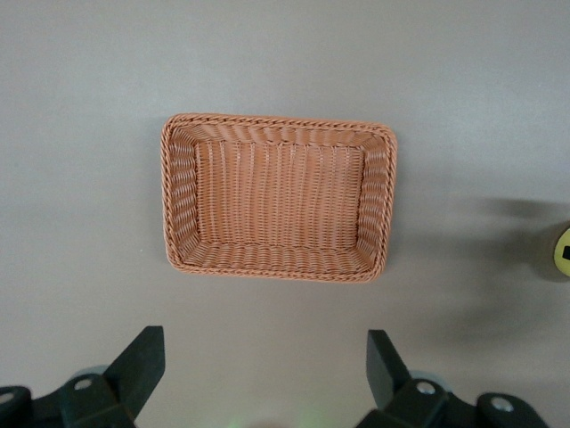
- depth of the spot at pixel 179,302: 0.625m
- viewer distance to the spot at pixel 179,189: 0.542m
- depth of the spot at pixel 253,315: 0.628m
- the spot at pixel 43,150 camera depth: 0.566m
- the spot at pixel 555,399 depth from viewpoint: 0.655m
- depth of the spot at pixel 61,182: 0.578m
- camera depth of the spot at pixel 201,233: 0.594m
